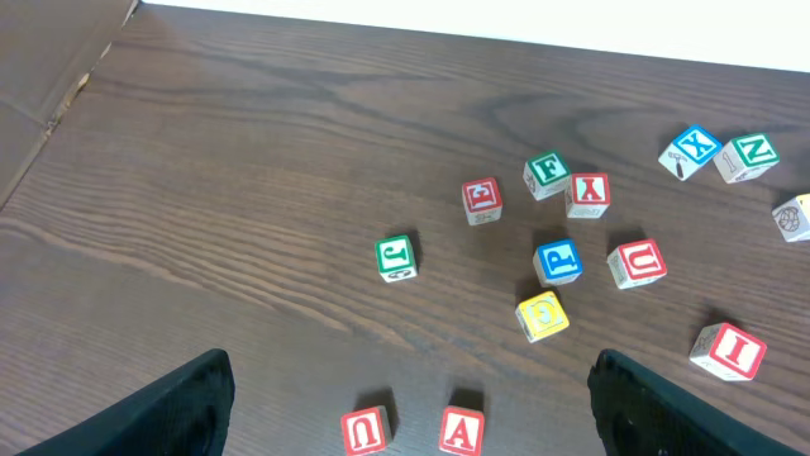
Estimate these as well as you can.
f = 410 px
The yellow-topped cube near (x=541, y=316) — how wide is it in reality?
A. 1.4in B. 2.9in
A
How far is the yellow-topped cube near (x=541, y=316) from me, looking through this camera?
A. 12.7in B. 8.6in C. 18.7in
A
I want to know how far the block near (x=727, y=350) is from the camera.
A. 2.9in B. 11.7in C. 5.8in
B
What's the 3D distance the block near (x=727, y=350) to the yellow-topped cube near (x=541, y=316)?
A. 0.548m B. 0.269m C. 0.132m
C
